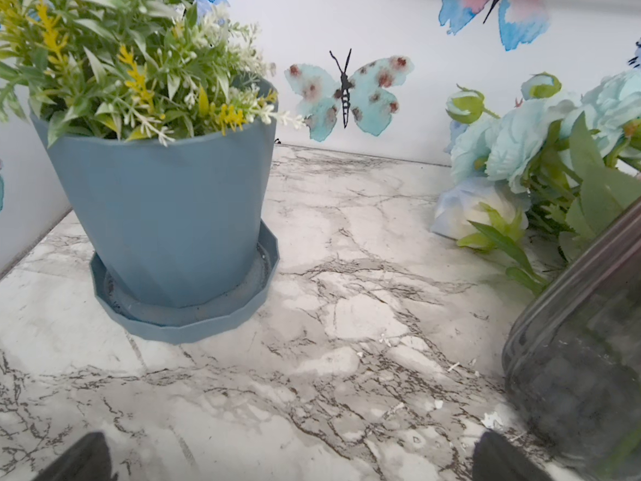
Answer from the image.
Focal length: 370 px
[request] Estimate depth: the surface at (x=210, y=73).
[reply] 17.6 cm from the camera.
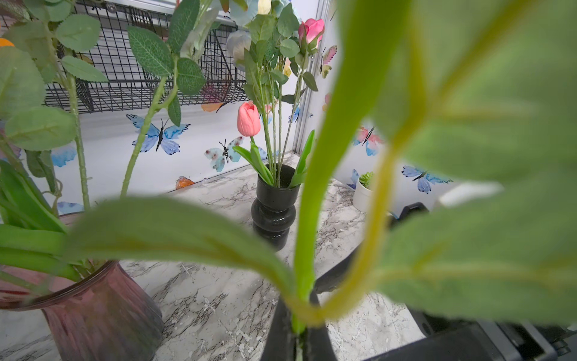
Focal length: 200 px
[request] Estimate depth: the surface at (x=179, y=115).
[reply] 20.9 cm from the camera.
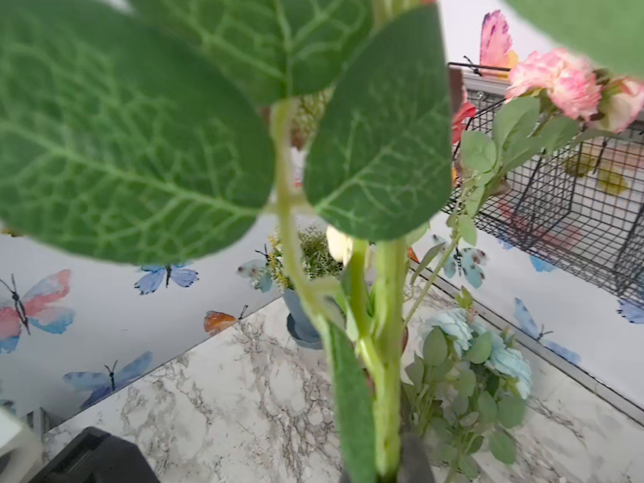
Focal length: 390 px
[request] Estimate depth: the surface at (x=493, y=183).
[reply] 35.2 cm from the camera.
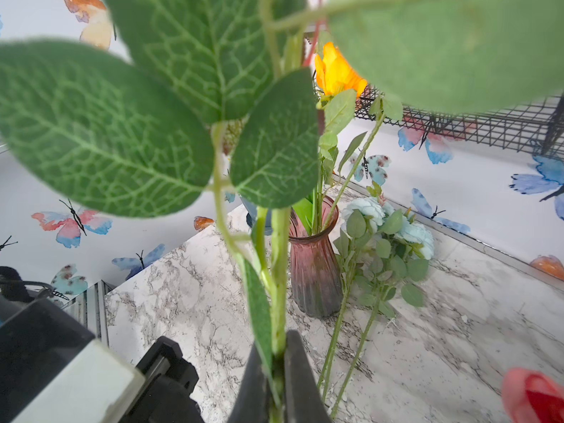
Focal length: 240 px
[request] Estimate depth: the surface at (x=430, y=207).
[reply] 58.5 cm from the camera.
